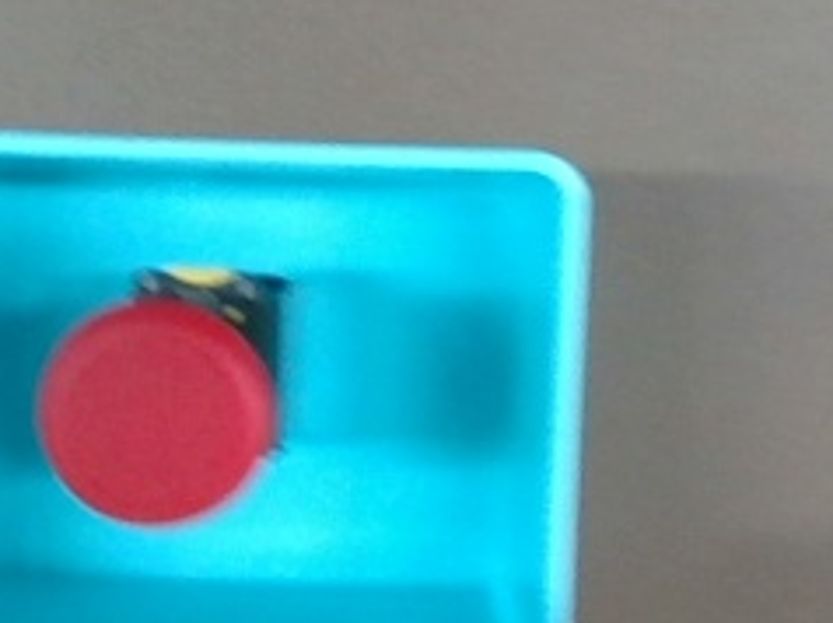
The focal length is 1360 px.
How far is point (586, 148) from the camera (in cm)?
30.3
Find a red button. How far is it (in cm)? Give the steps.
Pixel: (159, 411)
Edges: (41, 392), (278, 403)
Apparent span = √((278 - 41)² + (403 - 392)²) = 237 px
Actual span ≈ 4.1 cm
Distance from the camera = focal length × actual span / apparent span = 1360 × 4.1 / 237 = 23.5 cm
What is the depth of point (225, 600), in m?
0.311
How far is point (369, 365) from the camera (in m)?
0.311
